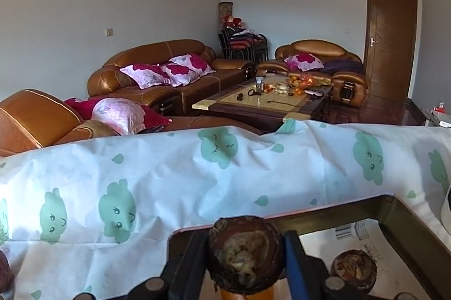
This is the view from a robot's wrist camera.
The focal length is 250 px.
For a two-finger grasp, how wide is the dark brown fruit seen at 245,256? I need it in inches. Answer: Approx. 1.3 in
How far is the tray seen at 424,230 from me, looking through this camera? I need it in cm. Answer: Approx. 15.8 cm
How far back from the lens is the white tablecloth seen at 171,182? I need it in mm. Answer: Approx. 234 mm
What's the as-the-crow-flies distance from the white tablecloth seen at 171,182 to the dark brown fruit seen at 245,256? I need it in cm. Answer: Approx. 15.5 cm
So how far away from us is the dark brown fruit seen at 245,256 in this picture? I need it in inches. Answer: Approx. 3.9 in
